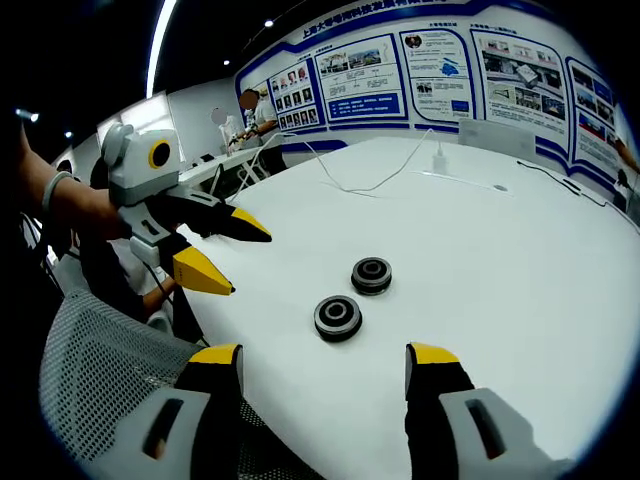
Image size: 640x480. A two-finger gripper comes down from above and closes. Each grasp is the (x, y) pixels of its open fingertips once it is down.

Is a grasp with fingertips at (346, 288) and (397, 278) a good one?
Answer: Yes

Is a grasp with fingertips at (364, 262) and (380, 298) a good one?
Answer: Yes

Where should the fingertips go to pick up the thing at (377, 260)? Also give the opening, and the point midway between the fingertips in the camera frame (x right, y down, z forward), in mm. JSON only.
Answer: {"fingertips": [[341, 280], [400, 278]], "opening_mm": 66, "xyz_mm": [52, 36, 228]}

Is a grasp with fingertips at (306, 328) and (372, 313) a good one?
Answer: Yes

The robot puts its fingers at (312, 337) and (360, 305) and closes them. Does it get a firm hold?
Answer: Yes

